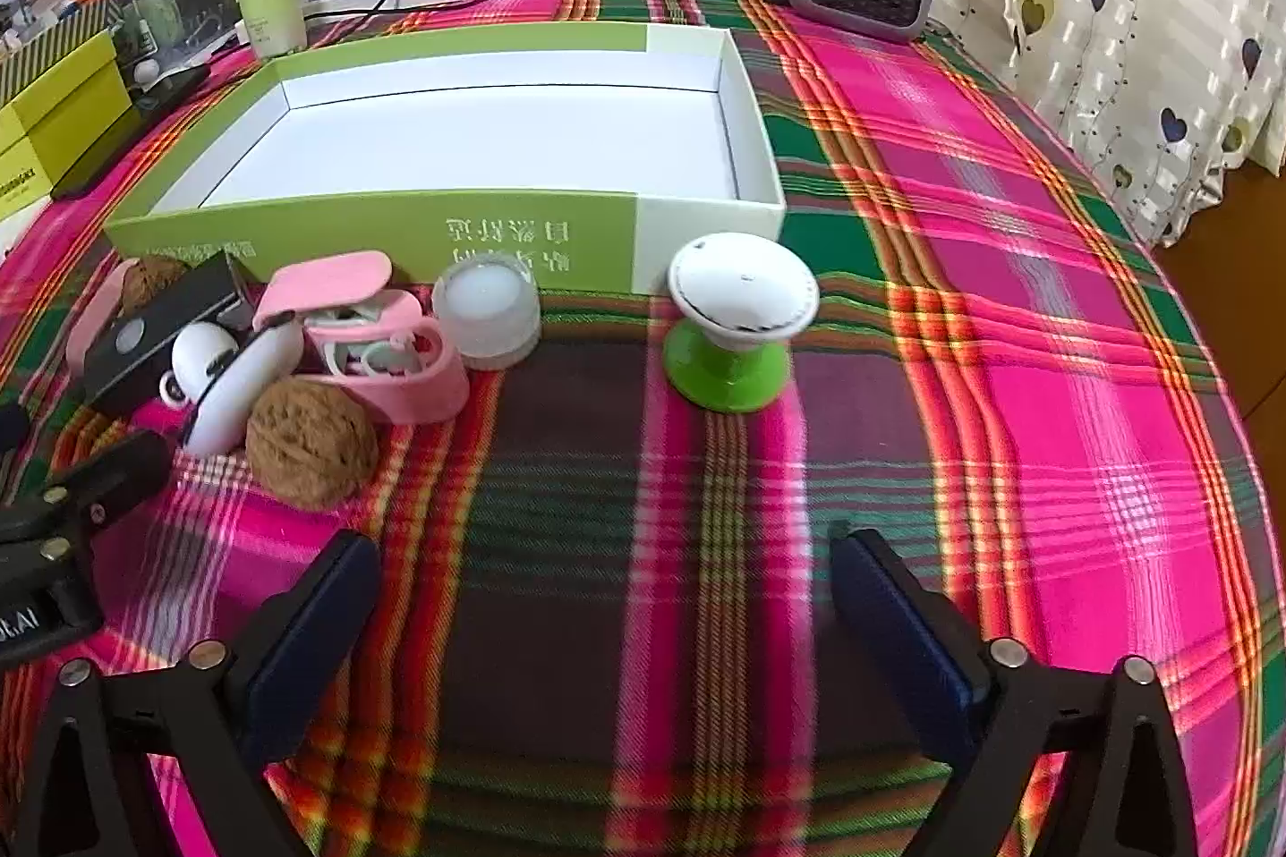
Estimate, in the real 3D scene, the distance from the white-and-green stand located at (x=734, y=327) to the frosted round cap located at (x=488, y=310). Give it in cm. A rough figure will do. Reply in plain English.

Straight-line distance, the white-and-green stand located at (x=734, y=327) to the frosted round cap located at (x=488, y=310): 6 cm.

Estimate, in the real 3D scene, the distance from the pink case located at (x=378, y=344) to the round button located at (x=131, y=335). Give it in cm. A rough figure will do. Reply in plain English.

Straight-line distance, the pink case located at (x=378, y=344) to the round button located at (x=131, y=335): 9 cm.

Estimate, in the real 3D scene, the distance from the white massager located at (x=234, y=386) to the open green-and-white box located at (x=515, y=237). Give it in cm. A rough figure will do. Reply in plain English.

Straight-line distance, the white massager located at (x=234, y=386) to the open green-and-white box located at (x=515, y=237): 8 cm.

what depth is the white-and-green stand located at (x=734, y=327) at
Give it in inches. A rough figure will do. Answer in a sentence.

The range from the camera to the white-and-green stand located at (x=734, y=327) is 4 in.

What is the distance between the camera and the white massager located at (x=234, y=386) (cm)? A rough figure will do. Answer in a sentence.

The white massager located at (x=234, y=386) lies at roughly 11 cm from the camera.

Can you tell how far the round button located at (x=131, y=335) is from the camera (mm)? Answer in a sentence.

The camera sees the round button located at (x=131, y=335) at a depth of 126 mm.

